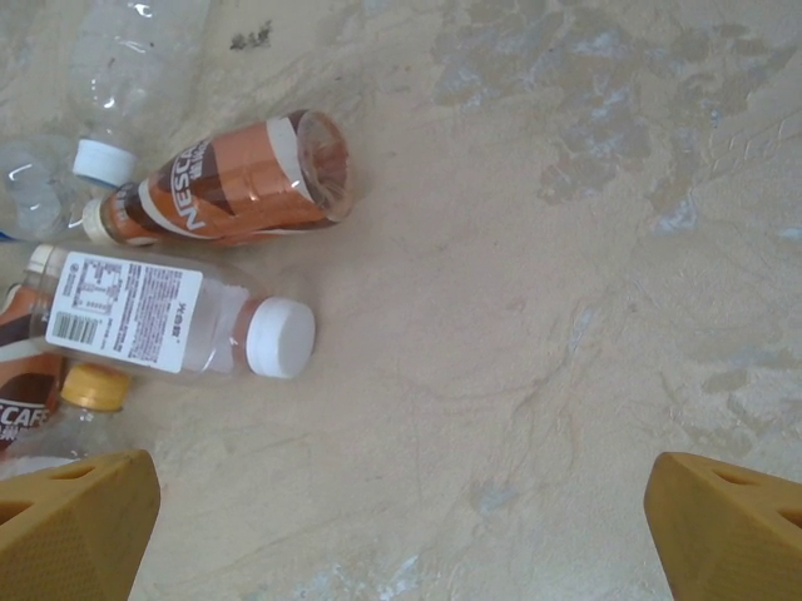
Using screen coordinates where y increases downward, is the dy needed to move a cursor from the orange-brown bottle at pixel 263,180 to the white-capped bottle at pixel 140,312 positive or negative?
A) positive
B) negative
A) positive
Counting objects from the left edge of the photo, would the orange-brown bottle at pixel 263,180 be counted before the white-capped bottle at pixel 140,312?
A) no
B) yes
A) no
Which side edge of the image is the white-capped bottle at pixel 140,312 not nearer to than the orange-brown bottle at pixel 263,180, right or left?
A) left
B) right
B) right
